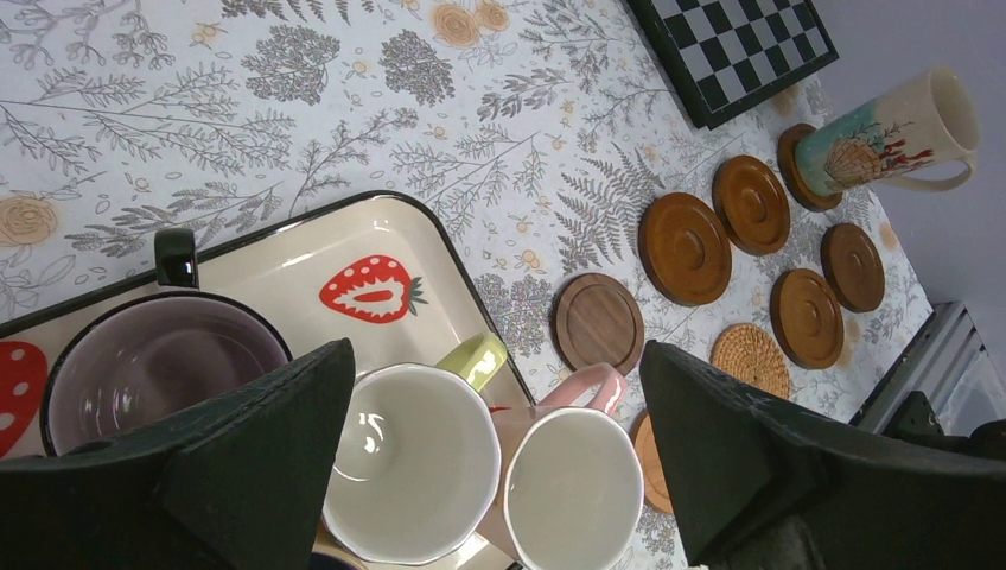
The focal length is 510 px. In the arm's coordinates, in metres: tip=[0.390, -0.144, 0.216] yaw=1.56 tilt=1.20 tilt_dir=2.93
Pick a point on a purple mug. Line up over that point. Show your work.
Purple mug: pixel (179, 344)
Spot straight below the gripper: (404, 383)
Gap right in the image ~ -0.100 m
Gap up in the image ~ 0.025 m
Image right, in the arm's axes = (cos(yaw), sin(yaw)) = (cos(1.56), sin(1.56)) = (0.011, 1.000)
Image up, in the arm's axes = (-sin(yaw), cos(yaw)) = (-1.000, 0.011)
Move = gap right * image right + gap up * image up = -0.100 * (0.011, 1.000) + 0.025 * (-1.000, 0.011) = (-0.026, -0.100) m
New position = tip + move = (0.390, -0.144) + (-0.026, -0.100) = (0.364, -0.244) m
Distance to move = sqrt((-0.026)**2 + (-0.100)**2) = 0.103 m
Lined up before moving (within 0.02 m)? 0.103 >= 0.02, so no
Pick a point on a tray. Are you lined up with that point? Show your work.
Tray: pixel (271, 267)
Spot straight below the gripper: (404, 383)
Gap right in the image ~ -0.060 m
Gap up in the image ~ 0.076 m
Image right, in the arm's axes = (cos(yaw), sin(yaw)) = (cos(1.56), sin(1.56)) = (0.011, 1.000)
Image up, in the arm's axes = (-sin(yaw), cos(yaw)) = (-1.000, 0.011)
Move = gap right * image right + gap up * image up = -0.060 * (0.011, 1.000) + 0.076 * (-1.000, 0.011) = (-0.077, -0.059) m
New position = tip + move = (0.390, -0.144) + (-0.077, -0.059) = (0.313, -0.203) m
Distance to move = sqrt((-0.077)**2 + (-0.059)**2) = 0.097 m
Lined up (within 0.02 m)? 0.097 >= 0.02, so no
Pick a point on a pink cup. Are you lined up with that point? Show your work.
Pink cup: pixel (560, 519)
Spot straight below the gripper: (404, 383)
Gap right in the image ~ 0.093 m
Gap up in the image ~ -0.065 m
Image right, in the arm's axes = (cos(yaw), sin(yaw)) = (cos(1.56), sin(1.56)) = (0.011, 1.000)
Image up, in the arm's axes = (-sin(yaw), cos(yaw)) = (-1.000, 0.011)
Move = gap right * image right + gap up * image up = 0.093 * (0.011, 1.000) + (-0.065) * (-1.000, 0.011) = (0.066, 0.092) m
New position = tip + move = (0.390, -0.144) + (0.066, 0.092) = (0.456, -0.052) m
Distance to move = sqrt(0.066**2 + 0.092**2) = 0.113 m
Lined up (within 0.02 m)? 0.113 >= 0.02, so no
